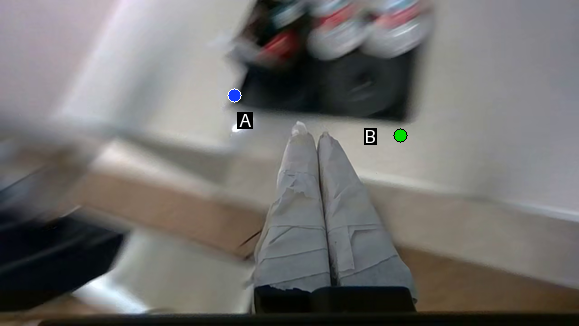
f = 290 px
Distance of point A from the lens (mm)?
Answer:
631 millimeters
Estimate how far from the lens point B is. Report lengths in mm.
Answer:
479 millimeters
